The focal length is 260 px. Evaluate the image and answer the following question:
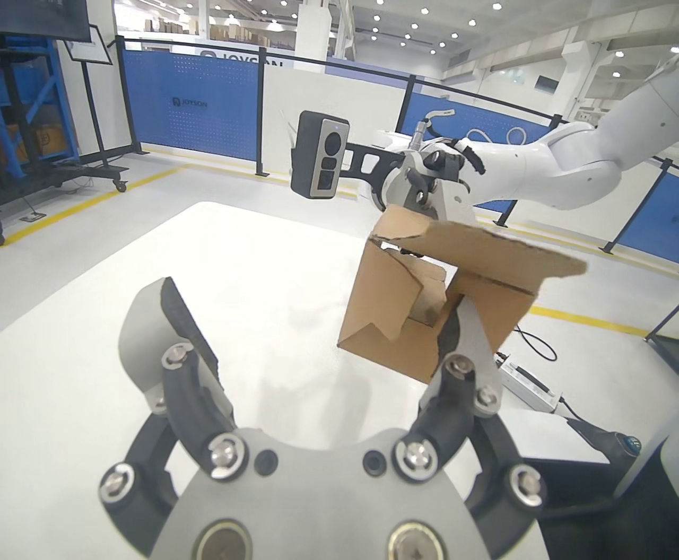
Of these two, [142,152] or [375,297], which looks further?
[142,152]

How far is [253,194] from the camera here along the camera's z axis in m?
2.501

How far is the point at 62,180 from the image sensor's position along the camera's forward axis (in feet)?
5.849

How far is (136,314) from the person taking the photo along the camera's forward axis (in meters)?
0.086

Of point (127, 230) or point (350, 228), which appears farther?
point (350, 228)

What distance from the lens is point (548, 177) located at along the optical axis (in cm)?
33.4

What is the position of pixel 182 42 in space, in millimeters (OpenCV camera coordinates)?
(-1474, -2525, 2438)

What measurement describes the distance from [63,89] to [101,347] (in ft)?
10.089

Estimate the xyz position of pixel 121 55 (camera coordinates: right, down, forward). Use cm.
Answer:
(-210.6, -238.0, 237.4)

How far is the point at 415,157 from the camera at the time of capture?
0.211 m

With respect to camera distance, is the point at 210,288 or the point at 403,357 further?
the point at 210,288

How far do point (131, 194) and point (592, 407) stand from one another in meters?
3.262

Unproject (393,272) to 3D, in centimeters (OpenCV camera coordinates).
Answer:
(3.5, -0.6, 13.0)

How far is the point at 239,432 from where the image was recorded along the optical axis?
0.215ft

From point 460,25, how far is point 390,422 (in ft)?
21.634

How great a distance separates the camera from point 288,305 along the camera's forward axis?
1.286 feet

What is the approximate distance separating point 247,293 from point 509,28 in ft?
20.894

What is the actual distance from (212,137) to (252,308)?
124.34 inches

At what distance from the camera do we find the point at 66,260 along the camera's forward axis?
49.64 inches

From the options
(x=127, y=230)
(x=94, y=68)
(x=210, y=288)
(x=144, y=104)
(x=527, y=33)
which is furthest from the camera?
(x=527, y=33)

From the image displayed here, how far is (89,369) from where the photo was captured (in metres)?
0.250

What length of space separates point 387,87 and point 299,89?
2.788 ft

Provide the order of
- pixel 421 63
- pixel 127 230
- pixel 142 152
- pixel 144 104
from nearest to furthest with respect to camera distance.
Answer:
pixel 127 230, pixel 144 104, pixel 142 152, pixel 421 63
